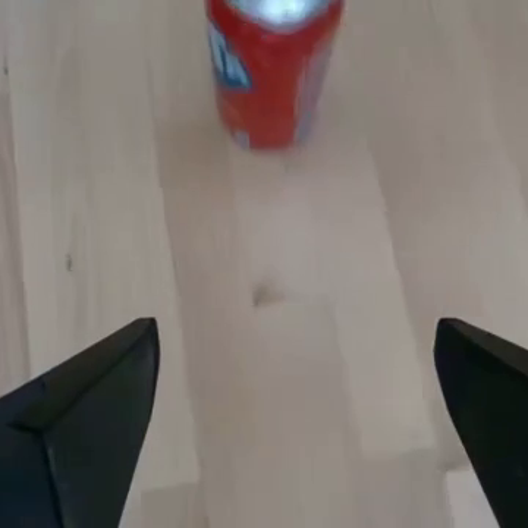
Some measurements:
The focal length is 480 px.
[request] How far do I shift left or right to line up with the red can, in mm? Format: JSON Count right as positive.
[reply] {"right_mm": -6}
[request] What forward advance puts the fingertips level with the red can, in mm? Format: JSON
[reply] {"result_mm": 125}
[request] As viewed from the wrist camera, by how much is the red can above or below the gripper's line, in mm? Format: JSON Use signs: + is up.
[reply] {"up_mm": 75}
